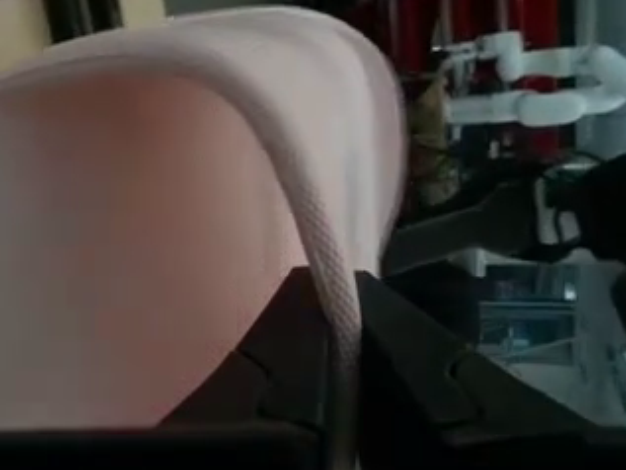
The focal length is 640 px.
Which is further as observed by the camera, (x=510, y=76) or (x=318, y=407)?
(x=510, y=76)

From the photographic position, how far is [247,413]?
6.2 cm

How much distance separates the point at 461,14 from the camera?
384.9 cm

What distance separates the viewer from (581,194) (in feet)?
0.966

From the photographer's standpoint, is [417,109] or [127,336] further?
[417,109]

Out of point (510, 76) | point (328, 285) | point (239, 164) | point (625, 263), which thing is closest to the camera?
point (328, 285)

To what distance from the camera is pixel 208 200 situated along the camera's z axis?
154mm

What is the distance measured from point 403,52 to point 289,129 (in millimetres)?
3974

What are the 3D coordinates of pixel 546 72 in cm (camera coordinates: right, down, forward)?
(76.5, -53.9, 212.9)

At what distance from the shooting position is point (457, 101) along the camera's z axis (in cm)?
226.0

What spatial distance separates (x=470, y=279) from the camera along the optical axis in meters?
2.310

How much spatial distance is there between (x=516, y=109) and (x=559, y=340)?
2736 mm

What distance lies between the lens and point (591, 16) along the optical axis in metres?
4.024

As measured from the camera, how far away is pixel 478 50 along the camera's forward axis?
219.6 cm

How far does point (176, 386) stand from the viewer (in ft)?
0.512

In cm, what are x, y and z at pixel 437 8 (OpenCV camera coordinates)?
(74.6, -136.7, 383.8)

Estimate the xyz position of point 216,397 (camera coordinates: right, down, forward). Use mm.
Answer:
(-10, 16, 65)

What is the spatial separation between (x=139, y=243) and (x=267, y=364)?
9.1 cm

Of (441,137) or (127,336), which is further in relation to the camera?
(441,137)

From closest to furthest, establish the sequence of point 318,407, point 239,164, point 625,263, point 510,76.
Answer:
1. point 318,407
2. point 239,164
3. point 625,263
4. point 510,76

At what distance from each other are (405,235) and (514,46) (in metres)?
1.782

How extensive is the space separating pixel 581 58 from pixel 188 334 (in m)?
2.207

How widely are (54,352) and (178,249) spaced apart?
3.9cm
